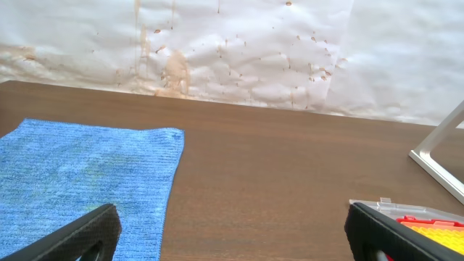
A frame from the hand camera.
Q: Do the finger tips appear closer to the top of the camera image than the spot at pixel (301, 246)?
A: yes
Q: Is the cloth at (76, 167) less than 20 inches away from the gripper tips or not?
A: yes
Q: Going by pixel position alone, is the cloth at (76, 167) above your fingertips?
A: yes
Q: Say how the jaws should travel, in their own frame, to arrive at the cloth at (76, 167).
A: left 9.4 inches, then down 5.1 inches, then forward 8.0 inches
